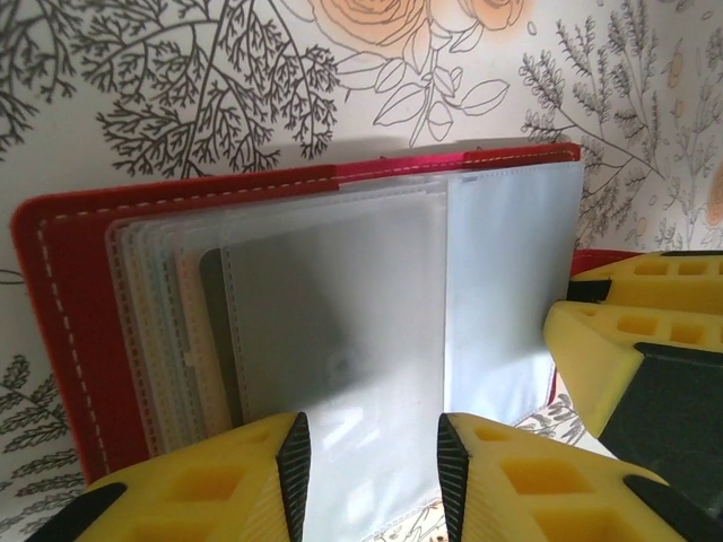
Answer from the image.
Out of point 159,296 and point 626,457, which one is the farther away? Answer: Point 626,457
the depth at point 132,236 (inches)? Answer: 2.8 in
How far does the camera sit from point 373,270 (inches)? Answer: 3.9 in
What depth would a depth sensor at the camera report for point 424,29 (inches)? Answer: 4.2 in
